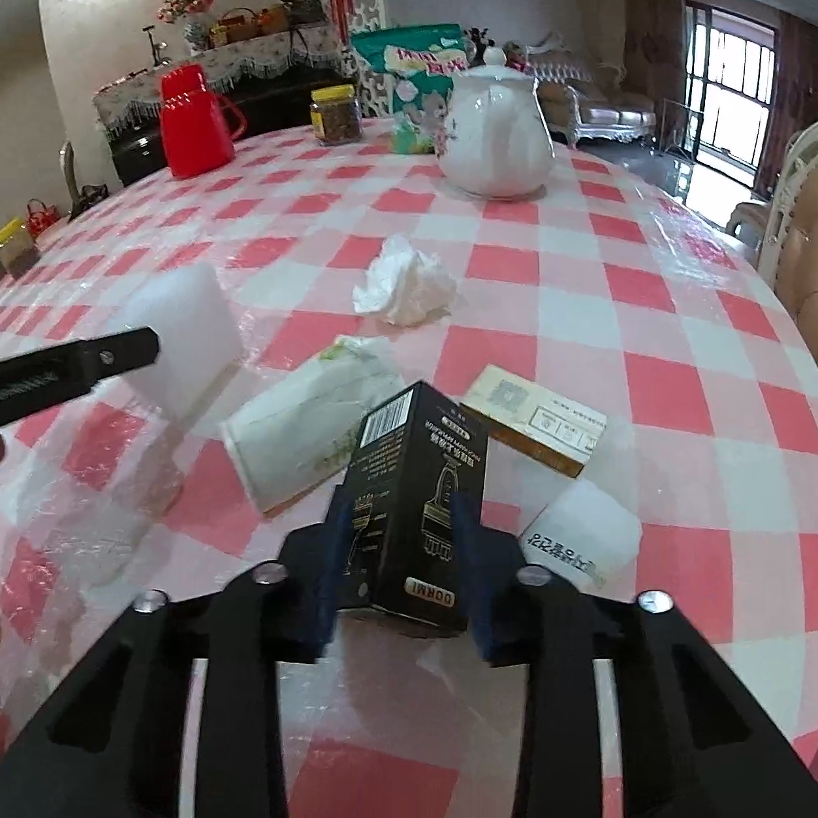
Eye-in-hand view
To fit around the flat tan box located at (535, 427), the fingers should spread 3.3 cm.
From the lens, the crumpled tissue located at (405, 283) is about 21.3 cm away.
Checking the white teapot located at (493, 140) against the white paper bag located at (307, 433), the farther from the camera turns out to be the white teapot.
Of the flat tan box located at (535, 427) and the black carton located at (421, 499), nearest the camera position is the black carton.
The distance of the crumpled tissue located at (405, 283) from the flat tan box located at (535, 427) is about 10.3 cm.
